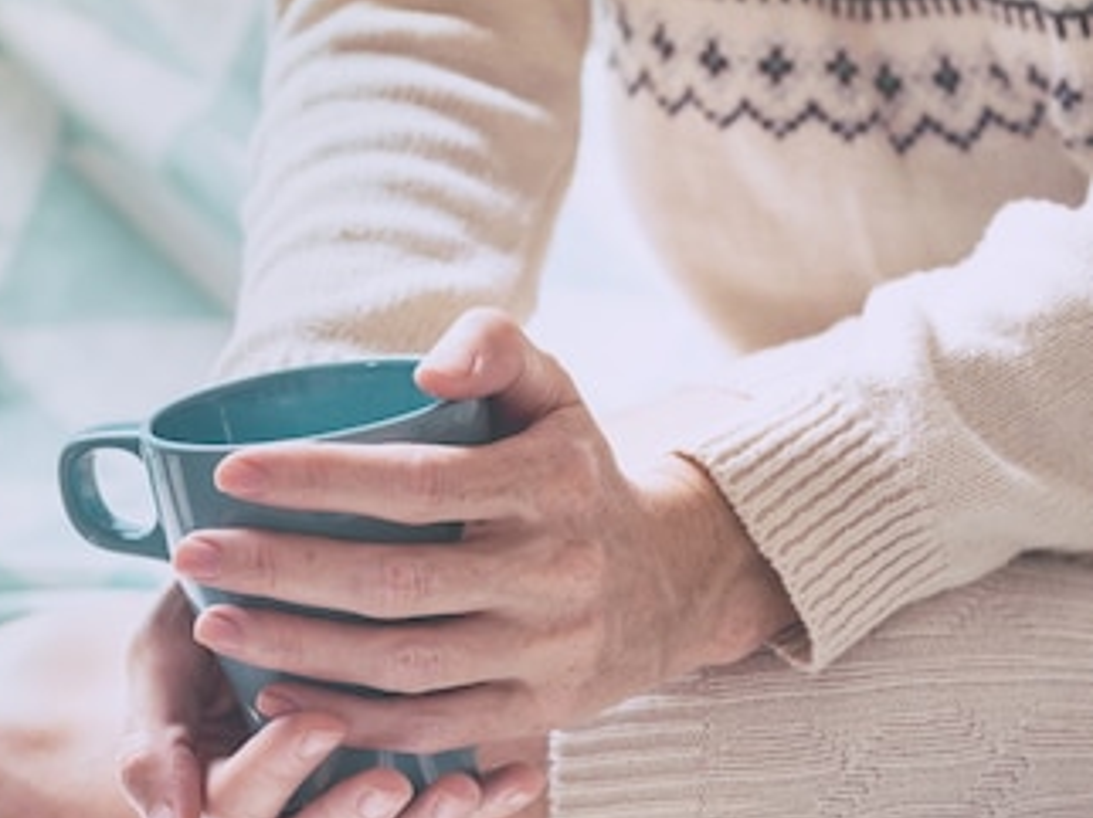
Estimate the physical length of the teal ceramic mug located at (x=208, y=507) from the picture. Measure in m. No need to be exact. 0.14 m
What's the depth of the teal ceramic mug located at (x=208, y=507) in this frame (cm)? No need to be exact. 111 cm
